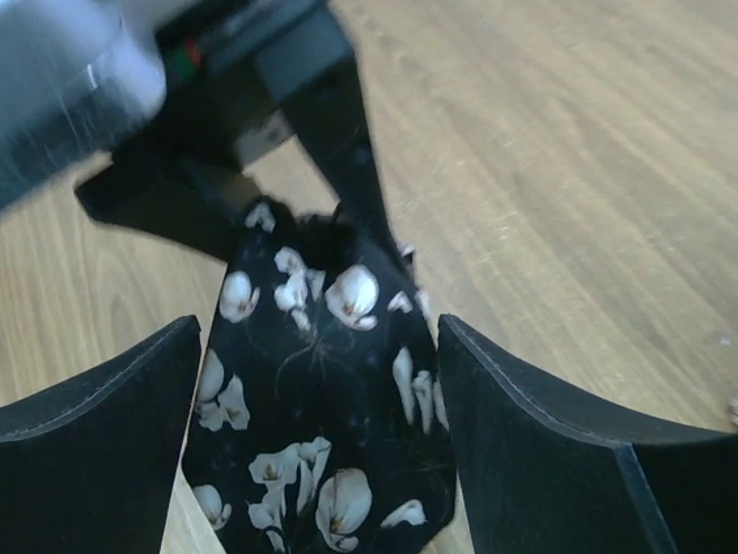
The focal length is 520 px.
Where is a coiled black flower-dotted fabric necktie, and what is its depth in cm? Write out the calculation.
Pixel: (321, 466)
Edges: (199, 385), (440, 385)
Apparent span = 440 - 199 = 241 px
Actual span ≈ 6.7 cm
Depth = focal length · actual span / apparent span = 520 · 6.7 / 241 = 14.5 cm
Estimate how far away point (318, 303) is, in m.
0.142
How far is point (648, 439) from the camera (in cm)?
6.0
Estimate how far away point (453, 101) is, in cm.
40.3
